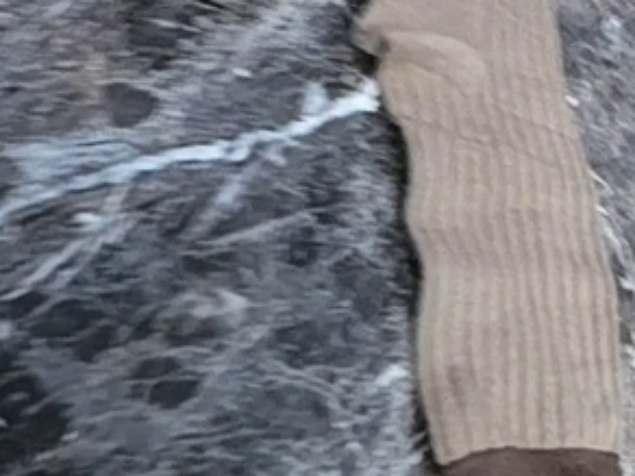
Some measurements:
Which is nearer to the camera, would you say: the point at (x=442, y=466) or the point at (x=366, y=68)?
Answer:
The point at (x=442, y=466)
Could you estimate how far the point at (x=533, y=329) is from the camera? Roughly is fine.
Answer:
24 centimeters
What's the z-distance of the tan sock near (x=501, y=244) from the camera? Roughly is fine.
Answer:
25 centimeters
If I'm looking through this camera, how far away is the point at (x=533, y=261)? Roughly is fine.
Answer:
25 centimeters
